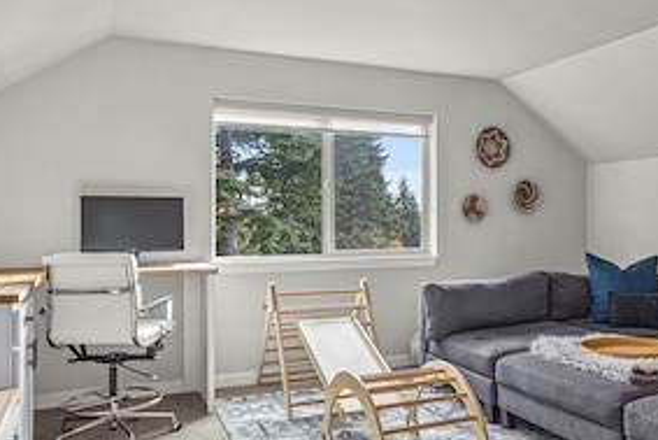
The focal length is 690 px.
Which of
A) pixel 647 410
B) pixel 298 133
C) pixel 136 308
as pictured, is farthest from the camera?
pixel 298 133

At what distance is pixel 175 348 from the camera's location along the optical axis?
5134 millimetres

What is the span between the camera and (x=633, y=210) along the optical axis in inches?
227

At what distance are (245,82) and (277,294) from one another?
62.6 inches

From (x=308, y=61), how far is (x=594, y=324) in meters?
2.93

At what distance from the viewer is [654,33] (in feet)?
14.0

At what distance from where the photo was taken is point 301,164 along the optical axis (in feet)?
18.4

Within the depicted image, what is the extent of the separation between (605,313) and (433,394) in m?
1.38

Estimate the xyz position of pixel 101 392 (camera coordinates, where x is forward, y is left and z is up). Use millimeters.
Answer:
(4909, 1487, -1159)

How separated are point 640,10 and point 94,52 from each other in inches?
141

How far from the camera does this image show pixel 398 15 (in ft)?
13.8

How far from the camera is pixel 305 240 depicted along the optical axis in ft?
18.3

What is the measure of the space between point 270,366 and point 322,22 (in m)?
2.52

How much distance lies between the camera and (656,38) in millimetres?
4285

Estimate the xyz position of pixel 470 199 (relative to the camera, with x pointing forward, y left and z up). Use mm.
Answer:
(5910, -1261, 183)

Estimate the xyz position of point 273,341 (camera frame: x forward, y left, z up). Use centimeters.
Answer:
(529, 38, -91)

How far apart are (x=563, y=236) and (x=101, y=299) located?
4123mm

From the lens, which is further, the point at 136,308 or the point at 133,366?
the point at 133,366

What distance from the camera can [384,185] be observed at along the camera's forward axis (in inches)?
230

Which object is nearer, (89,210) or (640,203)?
(89,210)

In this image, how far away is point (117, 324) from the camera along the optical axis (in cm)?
395

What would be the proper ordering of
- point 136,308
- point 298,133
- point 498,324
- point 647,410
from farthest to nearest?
point 298,133, point 498,324, point 136,308, point 647,410

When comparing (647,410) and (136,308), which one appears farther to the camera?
(136,308)
